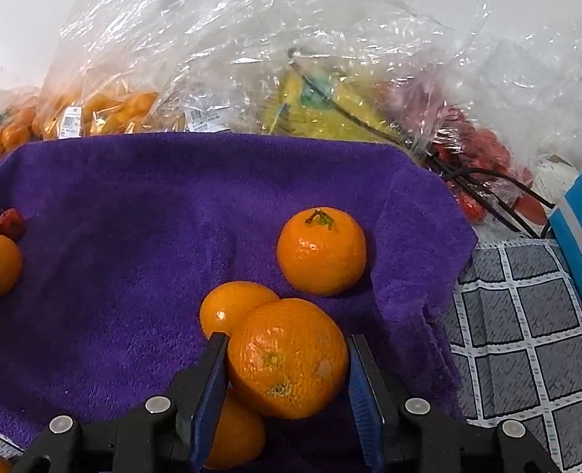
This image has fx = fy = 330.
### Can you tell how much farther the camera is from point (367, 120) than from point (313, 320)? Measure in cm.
Roughly 11.9 cm.

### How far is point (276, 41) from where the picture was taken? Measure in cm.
23.2 cm, roughly.

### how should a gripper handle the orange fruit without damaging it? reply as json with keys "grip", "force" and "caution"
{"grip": "hold it on opposite sides around its middle", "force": "gentle but firm", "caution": "don't squeeze hard, or the peel may split or bruise"}

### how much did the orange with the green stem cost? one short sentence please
i can't tell its price from the photo.

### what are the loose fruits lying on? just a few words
a purple fuzzy cloth

